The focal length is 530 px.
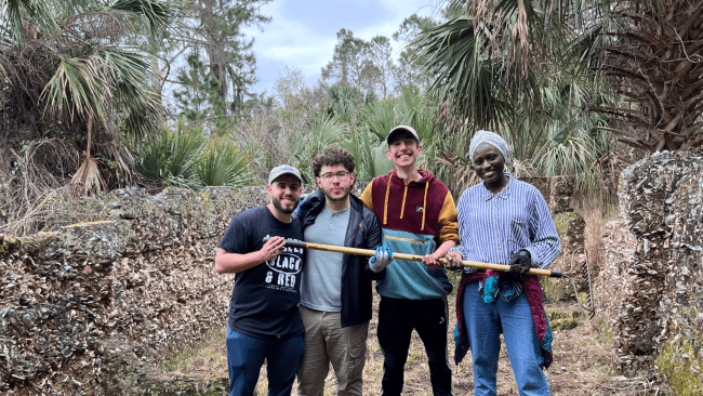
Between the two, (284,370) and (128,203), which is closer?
(284,370)

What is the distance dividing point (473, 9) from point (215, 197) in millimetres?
3639

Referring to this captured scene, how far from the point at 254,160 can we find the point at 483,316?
313 inches

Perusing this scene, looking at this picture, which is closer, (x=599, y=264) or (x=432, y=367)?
(x=432, y=367)

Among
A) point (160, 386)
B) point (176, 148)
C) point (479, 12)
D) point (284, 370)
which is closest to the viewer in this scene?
point (284, 370)

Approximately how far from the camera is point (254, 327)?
2777 millimetres

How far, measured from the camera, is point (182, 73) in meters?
22.4

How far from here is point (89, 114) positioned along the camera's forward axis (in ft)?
20.7

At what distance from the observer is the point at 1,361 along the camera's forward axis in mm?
2975

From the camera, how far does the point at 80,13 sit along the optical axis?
7043 mm

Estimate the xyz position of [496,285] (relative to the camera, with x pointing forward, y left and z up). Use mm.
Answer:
(2729, -753, -451)

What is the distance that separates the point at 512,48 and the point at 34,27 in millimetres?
6002

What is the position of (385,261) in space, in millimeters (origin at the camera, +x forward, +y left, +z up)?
(2779, -180, -334)

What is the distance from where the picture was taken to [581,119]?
912cm

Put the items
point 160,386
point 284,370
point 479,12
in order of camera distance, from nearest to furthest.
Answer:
1. point 284,370
2. point 160,386
3. point 479,12

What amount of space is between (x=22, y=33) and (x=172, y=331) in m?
3.79

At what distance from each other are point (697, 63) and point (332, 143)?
22.3ft

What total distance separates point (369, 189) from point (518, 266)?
1.08 m

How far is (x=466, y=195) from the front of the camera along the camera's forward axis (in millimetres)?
3027

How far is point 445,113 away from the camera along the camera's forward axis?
720cm

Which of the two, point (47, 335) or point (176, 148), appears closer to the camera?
point (47, 335)

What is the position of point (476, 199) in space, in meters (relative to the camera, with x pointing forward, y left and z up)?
(2.95, -0.70, -0.01)

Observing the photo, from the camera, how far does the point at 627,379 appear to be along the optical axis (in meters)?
4.09
